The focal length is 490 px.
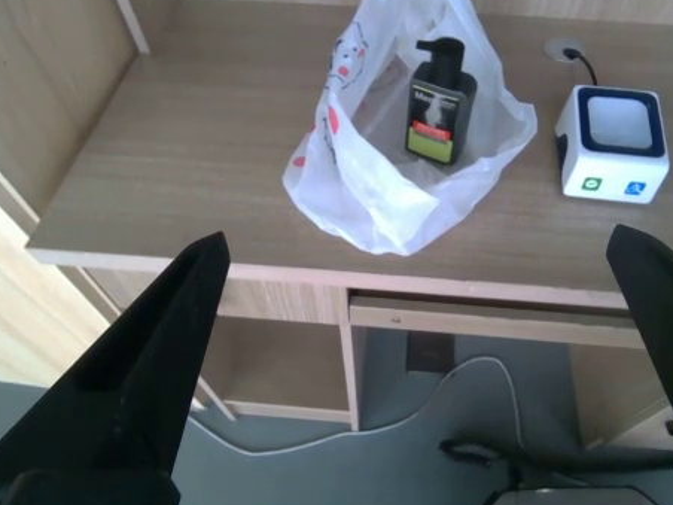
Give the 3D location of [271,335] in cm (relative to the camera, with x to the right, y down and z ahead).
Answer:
(-14.0, 18.2, 108.4)

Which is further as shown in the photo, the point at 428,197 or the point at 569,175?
the point at 569,175

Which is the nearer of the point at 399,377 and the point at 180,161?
the point at 180,161

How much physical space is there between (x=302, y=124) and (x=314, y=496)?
2.480ft

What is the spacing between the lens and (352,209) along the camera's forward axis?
0.46 metres

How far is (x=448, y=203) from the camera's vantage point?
0.45 meters

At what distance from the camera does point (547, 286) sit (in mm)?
453

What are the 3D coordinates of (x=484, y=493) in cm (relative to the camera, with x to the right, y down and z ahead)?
(29.8, 48.8, 97.2)

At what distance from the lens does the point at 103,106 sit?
0.64 meters

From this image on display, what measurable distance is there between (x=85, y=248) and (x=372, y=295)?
299mm

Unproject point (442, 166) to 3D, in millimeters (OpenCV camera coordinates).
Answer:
(117, -94, 546)

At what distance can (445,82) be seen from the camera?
471mm

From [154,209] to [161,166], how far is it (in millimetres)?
63

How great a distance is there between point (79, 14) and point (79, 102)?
96mm

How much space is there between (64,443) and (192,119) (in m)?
0.58

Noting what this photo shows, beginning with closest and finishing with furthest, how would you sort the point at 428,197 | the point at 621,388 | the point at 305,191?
the point at 428,197
the point at 305,191
the point at 621,388

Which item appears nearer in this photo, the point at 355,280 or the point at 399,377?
the point at 355,280

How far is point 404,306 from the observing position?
561mm

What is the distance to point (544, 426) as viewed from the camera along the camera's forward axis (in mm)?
1043

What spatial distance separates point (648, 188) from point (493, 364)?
0.72 meters

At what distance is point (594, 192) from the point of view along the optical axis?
0.50 meters

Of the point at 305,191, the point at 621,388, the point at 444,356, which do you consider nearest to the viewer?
the point at 305,191

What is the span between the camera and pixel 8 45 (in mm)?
501
